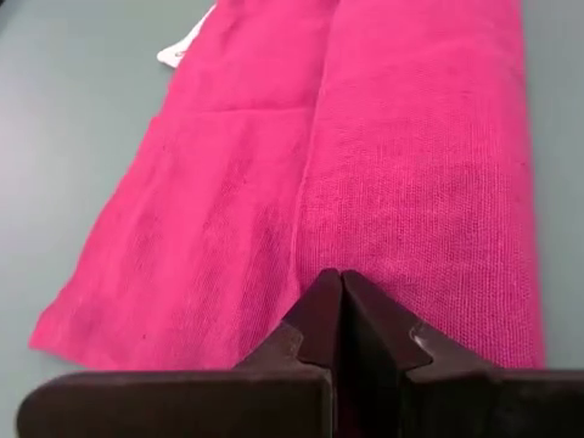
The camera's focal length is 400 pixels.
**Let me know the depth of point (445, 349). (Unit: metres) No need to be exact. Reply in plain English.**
Looks like 0.06 meters.

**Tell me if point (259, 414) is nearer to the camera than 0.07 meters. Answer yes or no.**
yes

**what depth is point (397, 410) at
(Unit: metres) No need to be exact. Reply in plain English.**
Somewhere near 0.06 meters.

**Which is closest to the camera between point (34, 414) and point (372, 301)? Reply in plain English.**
I'd say point (34, 414).

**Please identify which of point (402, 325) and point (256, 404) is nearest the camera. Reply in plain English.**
Closer: point (256, 404)

